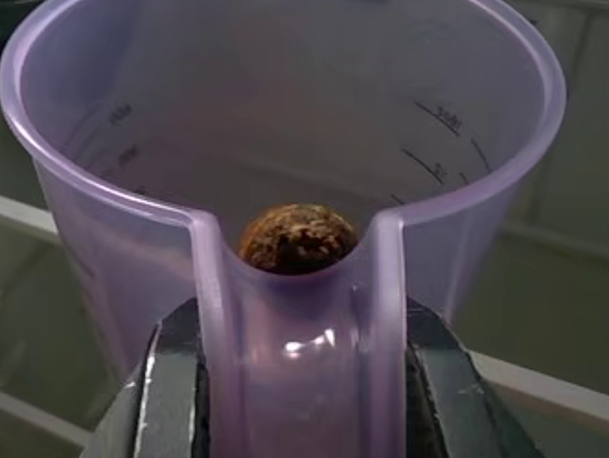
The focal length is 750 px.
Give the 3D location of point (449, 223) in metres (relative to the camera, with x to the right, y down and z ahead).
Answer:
(0.019, -0.001, 0.100)

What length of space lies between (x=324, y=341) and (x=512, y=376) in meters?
0.139

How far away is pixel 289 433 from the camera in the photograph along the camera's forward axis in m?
0.088

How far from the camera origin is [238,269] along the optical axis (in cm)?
9.5

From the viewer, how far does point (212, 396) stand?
0.081 metres

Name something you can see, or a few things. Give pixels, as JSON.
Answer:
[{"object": "translucent purple measuring jug", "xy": [276, 142]}]

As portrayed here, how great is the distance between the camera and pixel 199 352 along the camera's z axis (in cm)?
8.1

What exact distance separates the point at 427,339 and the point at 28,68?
3.05 inches

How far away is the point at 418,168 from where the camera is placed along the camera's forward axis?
154mm

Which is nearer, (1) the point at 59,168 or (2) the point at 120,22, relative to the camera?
(1) the point at 59,168

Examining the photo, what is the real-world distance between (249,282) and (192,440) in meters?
0.026

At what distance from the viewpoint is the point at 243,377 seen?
0.283 ft

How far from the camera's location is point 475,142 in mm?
137

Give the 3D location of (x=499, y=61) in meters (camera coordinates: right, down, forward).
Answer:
(0.032, -0.028, 0.127)

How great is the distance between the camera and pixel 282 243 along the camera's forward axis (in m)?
0.115

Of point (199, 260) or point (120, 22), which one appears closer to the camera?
point (199, 260)

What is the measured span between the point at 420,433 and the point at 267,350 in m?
0.020
